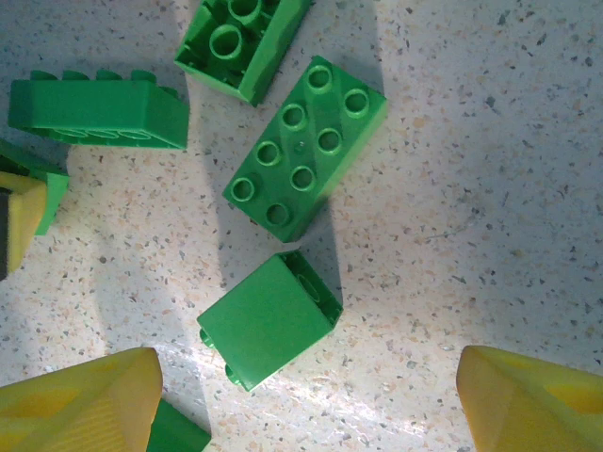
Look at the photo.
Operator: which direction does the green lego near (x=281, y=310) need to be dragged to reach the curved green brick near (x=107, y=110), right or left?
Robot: left
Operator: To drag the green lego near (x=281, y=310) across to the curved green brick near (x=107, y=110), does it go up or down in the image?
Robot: up
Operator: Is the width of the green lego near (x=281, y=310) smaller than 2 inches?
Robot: Yes
